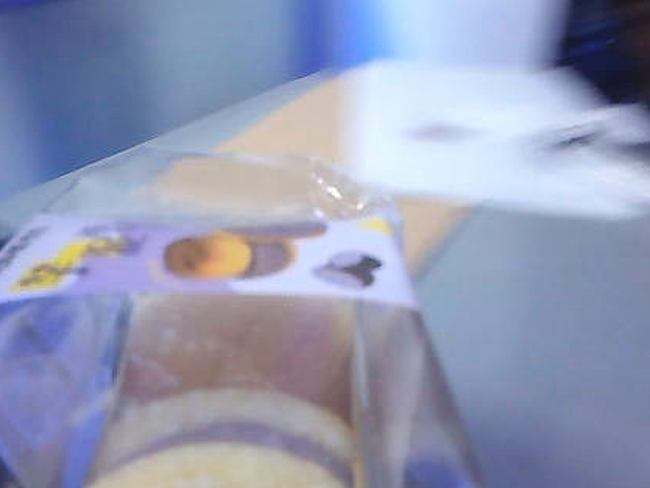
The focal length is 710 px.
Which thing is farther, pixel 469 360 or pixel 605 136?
pixel 605 136

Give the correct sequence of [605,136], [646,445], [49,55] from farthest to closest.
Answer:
1. [49,55]
2. [605,136]
3. [646,445]

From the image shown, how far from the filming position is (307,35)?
76.9cm

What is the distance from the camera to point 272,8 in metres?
0.703

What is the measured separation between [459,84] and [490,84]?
22mm

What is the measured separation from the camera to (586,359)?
254 mm

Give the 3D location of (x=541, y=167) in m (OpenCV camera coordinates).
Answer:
(0.115, -0.041, 0.381)

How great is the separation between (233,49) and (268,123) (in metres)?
0.279

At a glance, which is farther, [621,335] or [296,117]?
[296,117]

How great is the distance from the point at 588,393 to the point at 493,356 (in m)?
0.032

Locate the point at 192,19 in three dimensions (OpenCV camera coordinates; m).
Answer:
(-0.118, -0.200, 0.616)

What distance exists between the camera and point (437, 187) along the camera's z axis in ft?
1.174

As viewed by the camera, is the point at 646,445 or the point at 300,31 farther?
the point at 300,31

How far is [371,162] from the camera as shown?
0.380 metres

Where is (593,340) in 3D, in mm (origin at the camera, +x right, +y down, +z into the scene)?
(96, 34, 263)

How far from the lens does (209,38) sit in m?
0.641

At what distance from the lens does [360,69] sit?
0.517m

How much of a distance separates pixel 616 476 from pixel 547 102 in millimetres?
305

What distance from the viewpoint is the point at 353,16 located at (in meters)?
0.813

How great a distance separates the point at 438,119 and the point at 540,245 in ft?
0.457

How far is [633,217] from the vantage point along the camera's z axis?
13.46 inches

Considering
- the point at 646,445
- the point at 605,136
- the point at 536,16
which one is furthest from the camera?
the point at 536,16

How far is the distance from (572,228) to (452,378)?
12.4cm
